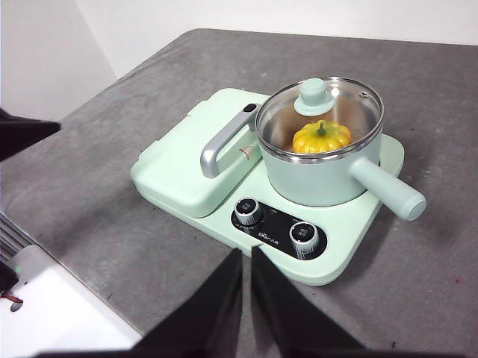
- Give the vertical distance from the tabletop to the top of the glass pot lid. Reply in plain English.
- It reaches 0.175 metres.
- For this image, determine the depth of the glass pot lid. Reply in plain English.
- 0.435 metres from the camera.
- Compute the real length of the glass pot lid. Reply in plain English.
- Roughly 0.153 metres.
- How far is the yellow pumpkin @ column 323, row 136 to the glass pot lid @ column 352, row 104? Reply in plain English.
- Roughly 0.054 metres in a straight line.
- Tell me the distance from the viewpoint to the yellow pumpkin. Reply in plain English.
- About 0.446 metres.
